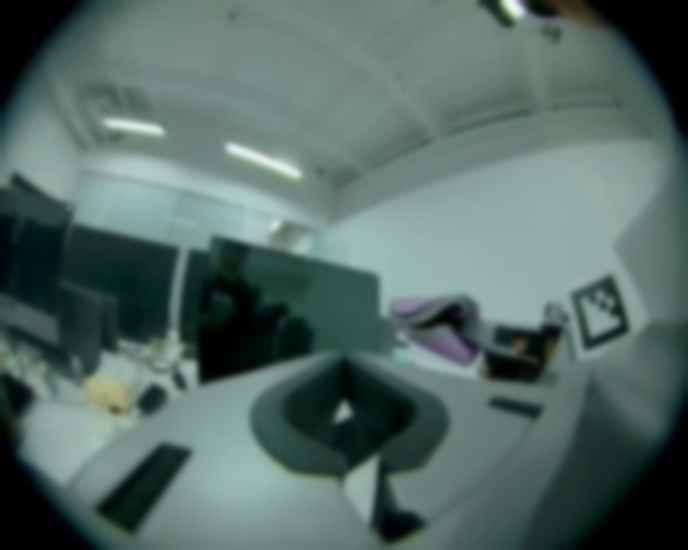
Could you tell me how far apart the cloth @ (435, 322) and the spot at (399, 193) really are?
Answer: roughly 8.6 feet
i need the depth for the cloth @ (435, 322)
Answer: roughly 0.6 feet
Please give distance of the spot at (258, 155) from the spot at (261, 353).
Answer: roughly 9.0 feet
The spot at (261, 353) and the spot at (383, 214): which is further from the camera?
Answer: the spot at (383, 214)
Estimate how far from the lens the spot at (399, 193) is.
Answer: roughly 7.6 feet
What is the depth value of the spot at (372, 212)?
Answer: roughly 8.7 feet
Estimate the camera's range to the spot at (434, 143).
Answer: roughly 6.1 feet
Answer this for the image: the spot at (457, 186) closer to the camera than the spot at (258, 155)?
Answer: yes
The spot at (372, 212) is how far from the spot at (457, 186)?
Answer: roughly 4.5 feet
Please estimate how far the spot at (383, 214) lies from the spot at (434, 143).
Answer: roughly 4.6 feet
